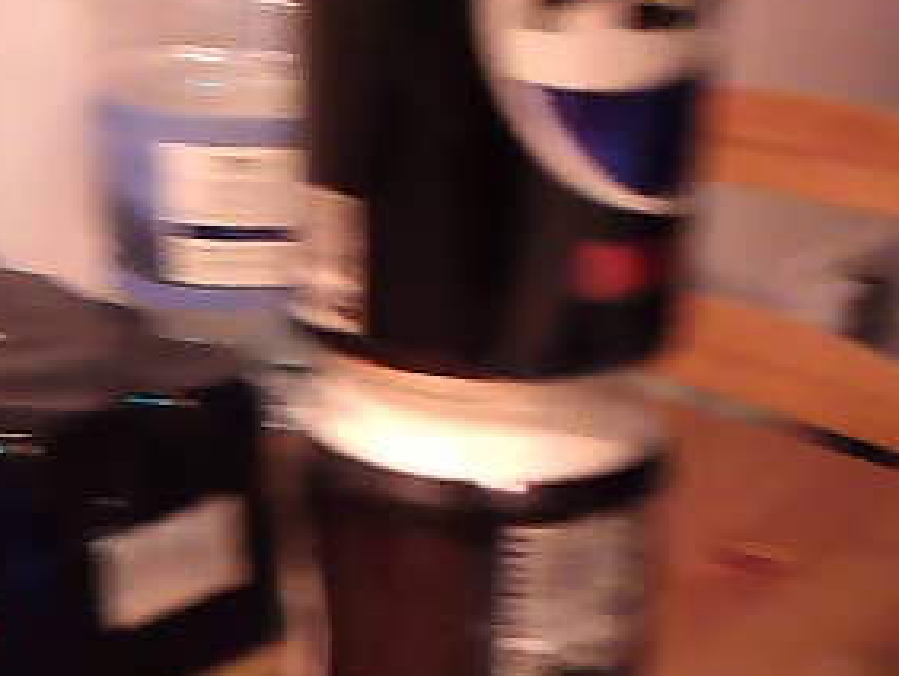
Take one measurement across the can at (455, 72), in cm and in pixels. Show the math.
Physical size: about 5.4 cm
Edges: (307, 69), (702, 79)
Size in the image = sqrt((702 - 307)^2 + (79 - 69)^2) = 395 px
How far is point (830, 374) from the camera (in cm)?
89.0
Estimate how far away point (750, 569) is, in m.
0.671
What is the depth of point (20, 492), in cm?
49.2
